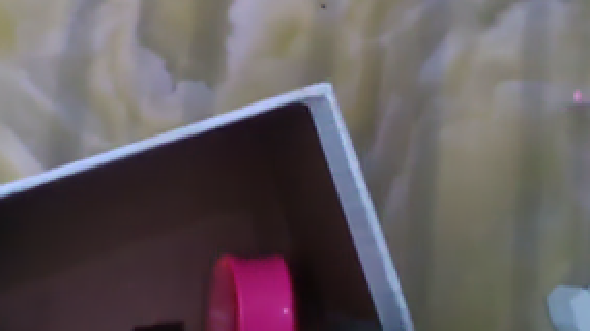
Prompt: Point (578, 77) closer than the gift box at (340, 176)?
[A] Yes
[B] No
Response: [B]

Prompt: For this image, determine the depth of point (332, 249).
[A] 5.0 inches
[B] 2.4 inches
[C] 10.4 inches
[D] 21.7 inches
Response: [C]

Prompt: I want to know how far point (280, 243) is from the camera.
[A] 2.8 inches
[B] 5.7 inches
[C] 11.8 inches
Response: [C]

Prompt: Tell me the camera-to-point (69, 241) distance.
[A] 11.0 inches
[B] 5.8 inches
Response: [A]

